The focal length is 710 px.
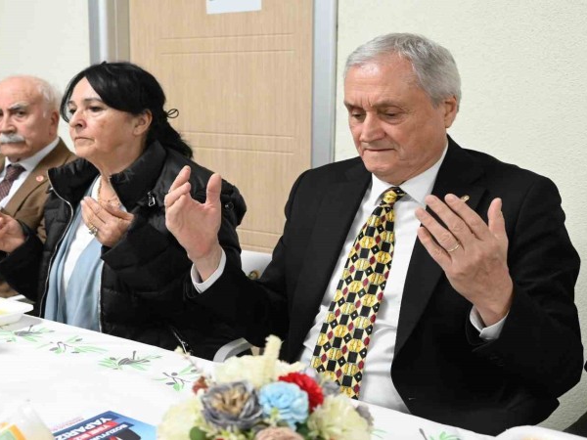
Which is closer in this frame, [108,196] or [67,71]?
[108,196]

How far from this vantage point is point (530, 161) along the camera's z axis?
2574mm

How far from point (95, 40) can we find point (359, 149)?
246 centimetres

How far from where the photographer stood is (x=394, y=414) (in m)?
1.26

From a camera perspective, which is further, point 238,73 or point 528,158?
point 238,73

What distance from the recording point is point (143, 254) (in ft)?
6.55

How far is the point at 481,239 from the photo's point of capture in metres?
1.36

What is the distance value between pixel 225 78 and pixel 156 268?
5.49 feet

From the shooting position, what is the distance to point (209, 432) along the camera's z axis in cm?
76

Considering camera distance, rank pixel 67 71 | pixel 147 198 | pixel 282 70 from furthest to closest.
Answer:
1. pixel 67 71
2. pixel 282 70
3. pixel 147 198

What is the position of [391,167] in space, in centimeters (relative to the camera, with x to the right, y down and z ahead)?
(24, -13, 172)

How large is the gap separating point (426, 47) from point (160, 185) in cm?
96

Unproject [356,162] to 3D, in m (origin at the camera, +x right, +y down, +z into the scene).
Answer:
(0.17, -0.16, 1.97)

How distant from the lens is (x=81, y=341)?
5.38 feet

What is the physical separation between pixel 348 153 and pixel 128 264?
132 cm

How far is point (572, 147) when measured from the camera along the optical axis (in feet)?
8.10

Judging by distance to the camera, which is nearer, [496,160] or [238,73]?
[496,160]

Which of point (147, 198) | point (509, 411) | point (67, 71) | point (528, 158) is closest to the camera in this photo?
point (509, 411)

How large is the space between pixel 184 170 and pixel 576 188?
1456mm

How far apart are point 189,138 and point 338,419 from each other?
2.98m

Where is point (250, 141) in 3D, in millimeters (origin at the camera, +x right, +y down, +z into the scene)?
(-206, -381, 3440)

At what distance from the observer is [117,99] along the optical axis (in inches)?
88.7

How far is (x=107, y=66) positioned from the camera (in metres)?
2.30
